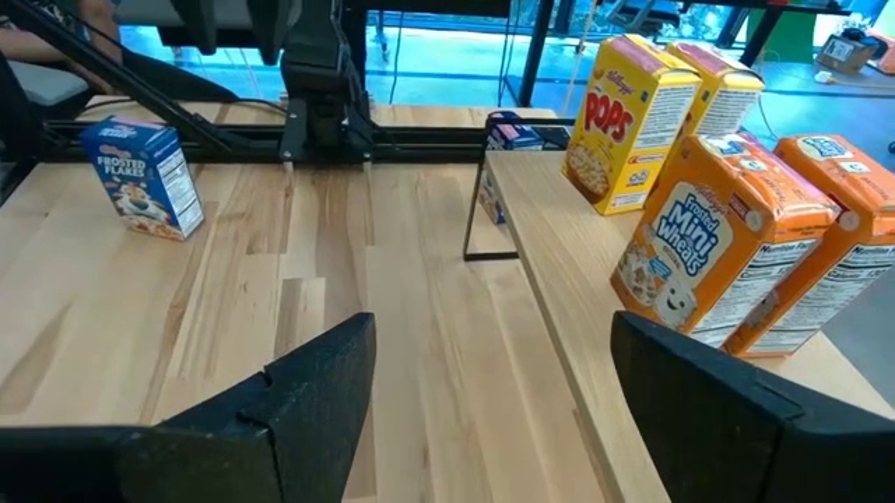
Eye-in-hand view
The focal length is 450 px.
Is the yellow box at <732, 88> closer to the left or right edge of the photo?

right

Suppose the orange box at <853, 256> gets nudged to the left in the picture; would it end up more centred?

yes

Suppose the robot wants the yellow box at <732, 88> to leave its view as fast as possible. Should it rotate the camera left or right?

left

